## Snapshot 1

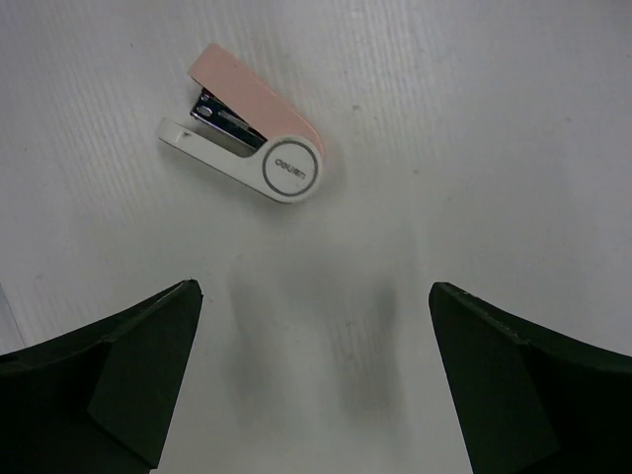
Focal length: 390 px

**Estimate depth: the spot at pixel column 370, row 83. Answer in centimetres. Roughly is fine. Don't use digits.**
seventeen centimetres

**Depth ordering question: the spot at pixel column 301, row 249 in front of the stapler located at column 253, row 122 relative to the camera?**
no

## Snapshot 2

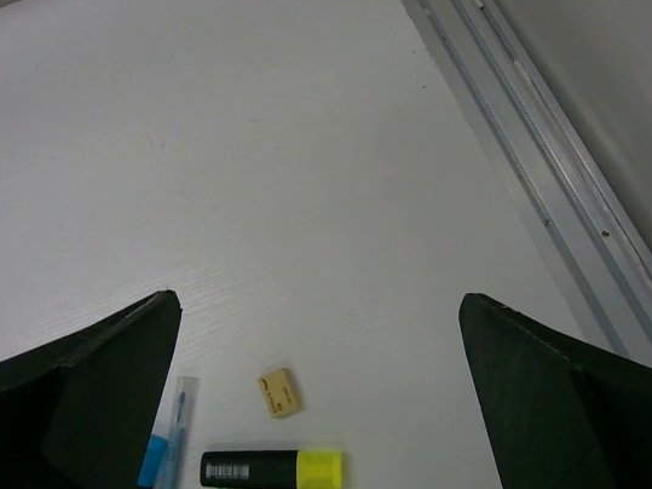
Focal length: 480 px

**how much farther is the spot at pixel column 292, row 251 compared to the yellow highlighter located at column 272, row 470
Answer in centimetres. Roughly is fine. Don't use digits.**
six centimetres

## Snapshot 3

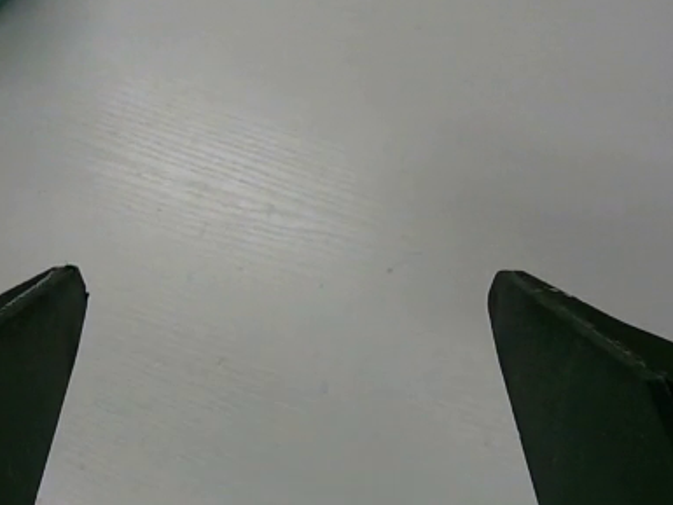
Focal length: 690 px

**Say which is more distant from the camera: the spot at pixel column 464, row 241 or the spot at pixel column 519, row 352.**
the spot at pixel column 464, row 241

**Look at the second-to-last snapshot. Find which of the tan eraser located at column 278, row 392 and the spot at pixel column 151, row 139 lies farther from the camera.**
the spot at pixel column 151, row 139

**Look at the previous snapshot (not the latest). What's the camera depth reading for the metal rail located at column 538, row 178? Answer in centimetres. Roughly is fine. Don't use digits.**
forty-two centimetres

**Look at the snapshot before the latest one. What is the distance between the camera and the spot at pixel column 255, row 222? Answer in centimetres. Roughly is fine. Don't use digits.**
forty-one centimetres

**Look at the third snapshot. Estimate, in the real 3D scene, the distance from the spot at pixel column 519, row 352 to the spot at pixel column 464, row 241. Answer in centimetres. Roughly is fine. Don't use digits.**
twenty-three centimetres

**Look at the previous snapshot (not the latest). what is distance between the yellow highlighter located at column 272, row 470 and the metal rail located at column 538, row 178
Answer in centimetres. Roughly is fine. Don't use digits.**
thirty-three centimetres

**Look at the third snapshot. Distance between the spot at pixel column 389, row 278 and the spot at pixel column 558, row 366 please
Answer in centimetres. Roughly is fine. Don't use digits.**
twenty-four centimetres

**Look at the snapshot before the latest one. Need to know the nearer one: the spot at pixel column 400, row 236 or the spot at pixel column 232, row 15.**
the spot at pixel column 400, row 236

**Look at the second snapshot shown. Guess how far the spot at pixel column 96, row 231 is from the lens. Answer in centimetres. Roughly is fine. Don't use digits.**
forty-two centimetres

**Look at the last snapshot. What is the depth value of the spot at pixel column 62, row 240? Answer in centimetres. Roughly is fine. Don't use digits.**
thirty-seven centimetres

